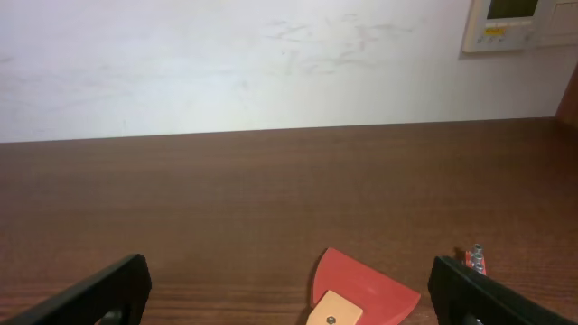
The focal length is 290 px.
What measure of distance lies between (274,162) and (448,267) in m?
0.43

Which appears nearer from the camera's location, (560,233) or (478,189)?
(560,233)

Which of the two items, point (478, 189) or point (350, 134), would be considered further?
point (350, 134)

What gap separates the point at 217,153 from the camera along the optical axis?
54.9 cm

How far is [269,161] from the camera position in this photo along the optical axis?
0.51 metres

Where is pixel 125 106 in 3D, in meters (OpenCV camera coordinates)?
(-0.338, -0.117, 0.611)

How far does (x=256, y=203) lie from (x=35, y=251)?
0.27m

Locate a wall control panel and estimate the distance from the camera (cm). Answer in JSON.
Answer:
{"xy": [519, 23], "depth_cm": 52.1}

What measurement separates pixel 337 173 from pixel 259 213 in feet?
0.48

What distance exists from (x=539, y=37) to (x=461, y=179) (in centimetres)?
34.2

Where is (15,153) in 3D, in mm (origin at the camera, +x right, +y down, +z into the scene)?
(-555, -16, 595)

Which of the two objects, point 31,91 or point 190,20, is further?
point 31,91

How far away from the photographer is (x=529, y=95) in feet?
1.95

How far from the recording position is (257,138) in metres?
0.60

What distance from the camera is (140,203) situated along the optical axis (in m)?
0.42

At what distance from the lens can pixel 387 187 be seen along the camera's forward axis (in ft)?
1.40

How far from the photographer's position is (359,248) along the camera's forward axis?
32.5 centimetres

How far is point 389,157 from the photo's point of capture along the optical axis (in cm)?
50.1
